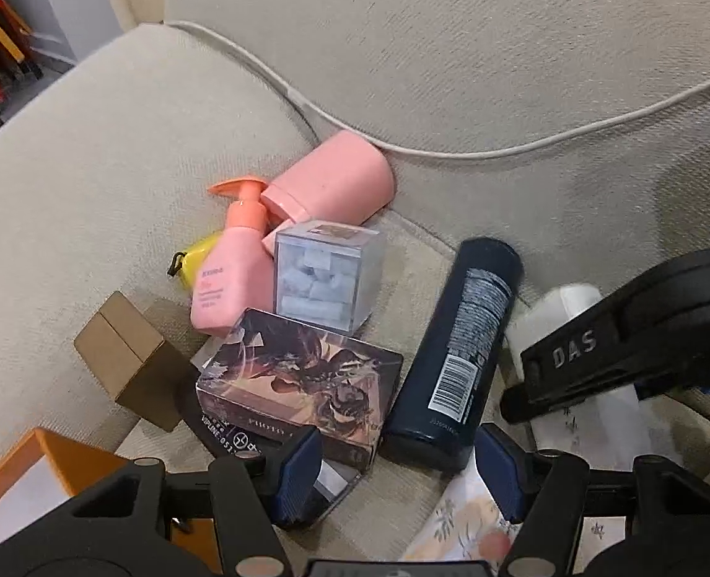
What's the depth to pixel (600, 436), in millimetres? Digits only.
164
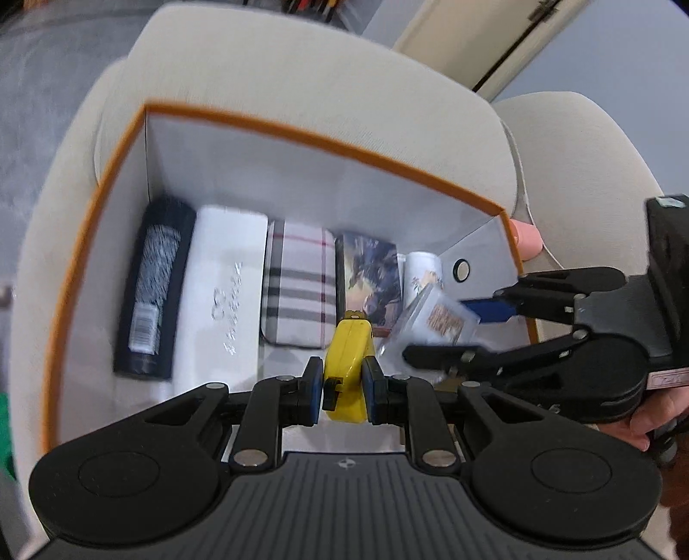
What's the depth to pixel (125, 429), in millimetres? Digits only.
60
